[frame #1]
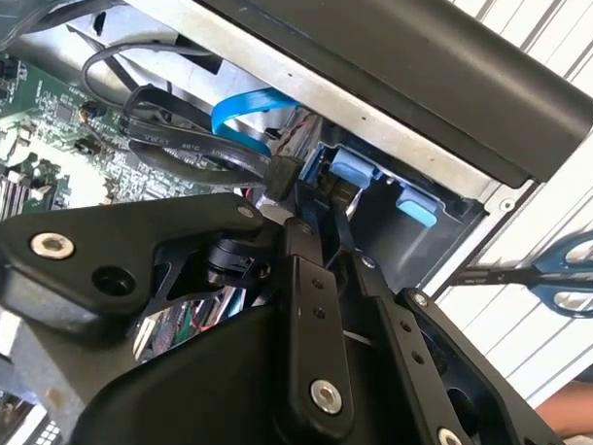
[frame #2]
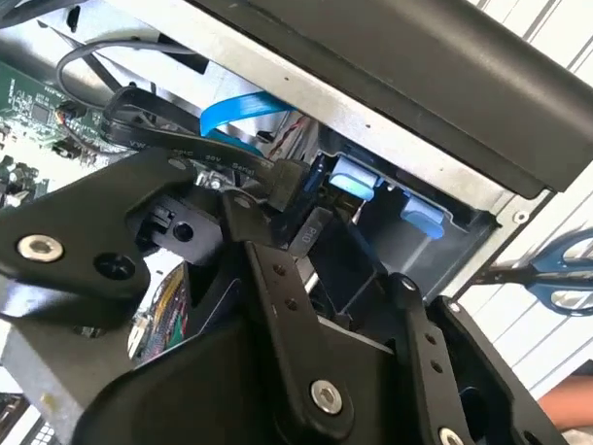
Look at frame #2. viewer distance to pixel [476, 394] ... 4in
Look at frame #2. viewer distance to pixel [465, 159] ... 5in
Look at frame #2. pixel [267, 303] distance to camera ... 3in
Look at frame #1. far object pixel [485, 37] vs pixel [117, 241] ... pixel [485, 37]
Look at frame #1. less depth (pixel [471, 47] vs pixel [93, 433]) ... pixel [93, 433]
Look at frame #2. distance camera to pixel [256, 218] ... 5in
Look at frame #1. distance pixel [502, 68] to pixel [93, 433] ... 6in
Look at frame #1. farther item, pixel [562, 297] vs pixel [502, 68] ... pixel [562, 297]
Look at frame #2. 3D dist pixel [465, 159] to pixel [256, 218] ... 3in
